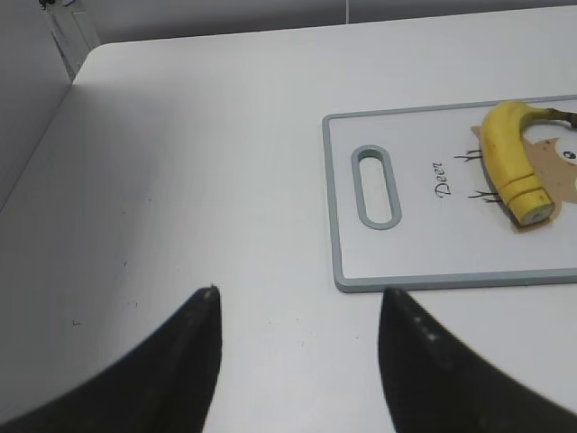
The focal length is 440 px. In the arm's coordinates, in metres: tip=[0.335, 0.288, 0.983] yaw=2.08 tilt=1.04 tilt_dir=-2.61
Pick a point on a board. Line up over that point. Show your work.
Board: pixel (433, 282)
Spot straight below the gripper: below the picture
Error right in the picture ≈ 0.107 m
Error up in the picture ≈ 0.133 m
Picture right, in the arm's axes = (cos(yaw), sin(yaw)) = (cos(2.08), sin(2.08)) = (-0.487, 0.873)
Picture up, in the arm's axes = (-sin(yaw), cos(yaw)) = (-0.873, -0.487)
Move = error right · picture right + error up · picture up = 0.107 · (-0.487, 0.873) + 0.133 · (-0.873, -0.487) = (-0.168, 0.029) m
Target = tip + move = (0.335, 0.288) + (-0.168, 0.029) = (0.167, 0.317) m
Length of the move = √((-0.168)² + 0.029²) = 0.170 m
Lined up before the move (within 0.02 m)? 0.170 ≥ 0.02, so no
